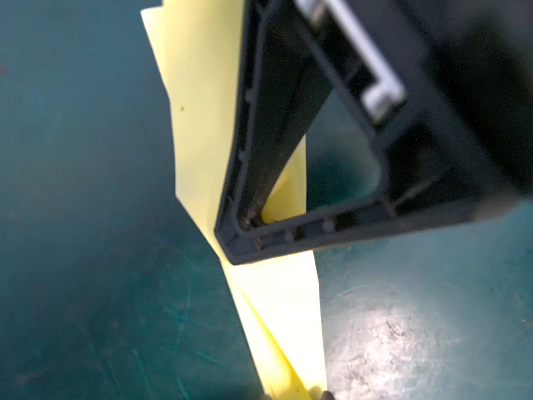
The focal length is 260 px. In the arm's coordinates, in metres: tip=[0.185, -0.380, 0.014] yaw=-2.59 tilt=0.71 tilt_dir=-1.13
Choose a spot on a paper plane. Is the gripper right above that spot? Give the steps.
Paper plane: pixel (281, 304)
Going straight down, the gripper lands at: (293, 387)
Offset right in the picture ~ -0.005 m
Offset up in the picture ~ 0.028 m
Picture right, in the arm's axes = (cos(yaw), sin(yaw)) = (cos(-2.59), sin(-2.59)) = (-0.852, -0.524)
Picture up, in the arm's axes = (-sin(yaw), cos(yaw)) = (0.524, -0.852)
Move = offset right * picture right + offset up * picture up = -0.005 * (-0.852, -0.524) + 0.028 * (0.524, -0.852) = (0.019, -0.021) m
Target = tip + move = (0.185, -0.380) + (0.019, -0.021) = (0.204, -0.401) m
Length of the move = sqrt(0.019**2 + (-0.021)**2) = 0.028 m
Lined up (within 0.02 m)? 0.028 >= 0.02, so no
